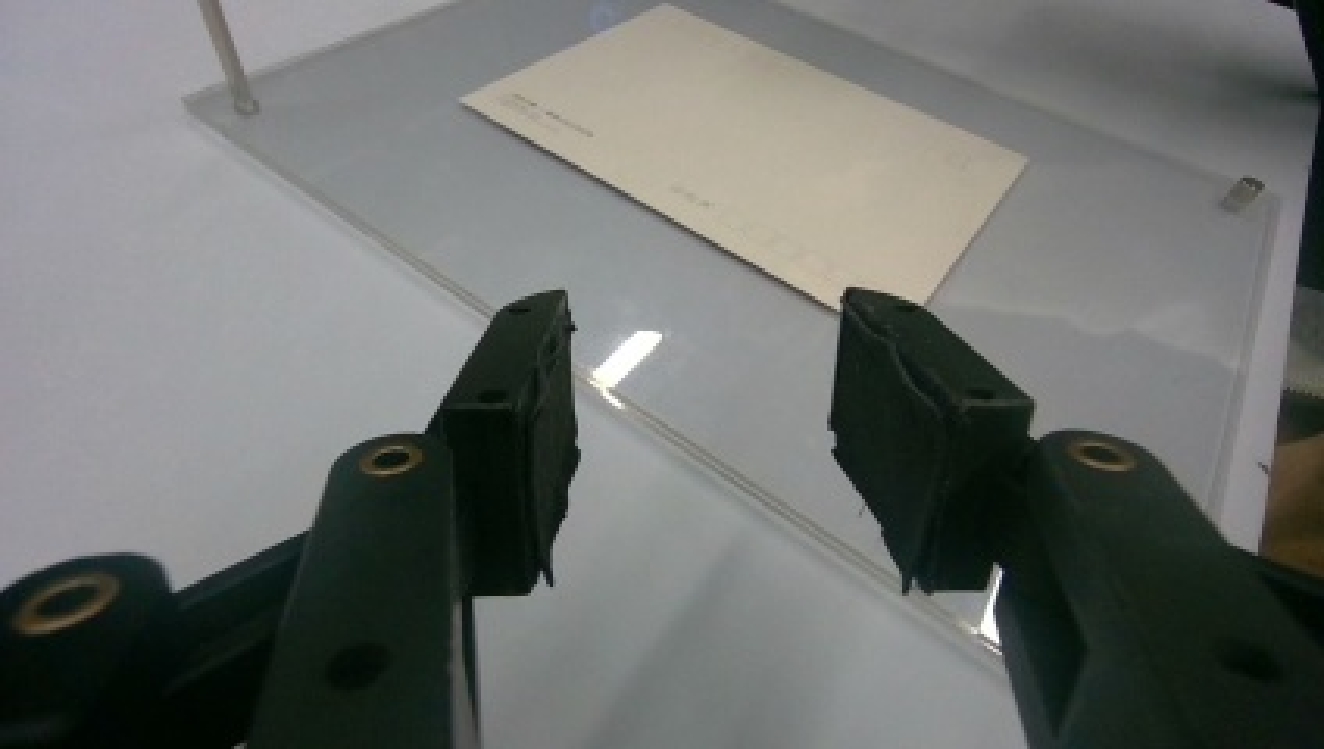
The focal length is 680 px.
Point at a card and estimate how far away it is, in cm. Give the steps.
Pixel: (750, 141)
Endpoints: (533, 63), (966, 249)
Span in the image = sqrt((966 - 533)**2 + (249 - 63)**2) = 471 px
Real span ~ 19.0 cm
Distance from the camera = focal length * real span / span in the image = 680 * 19.0 / 471 = 27.4 cm
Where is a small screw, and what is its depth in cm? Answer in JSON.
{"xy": [1244, 191], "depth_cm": 27.1}
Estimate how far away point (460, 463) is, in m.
0.08
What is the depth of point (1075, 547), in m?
0.06
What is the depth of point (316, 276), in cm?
19.6
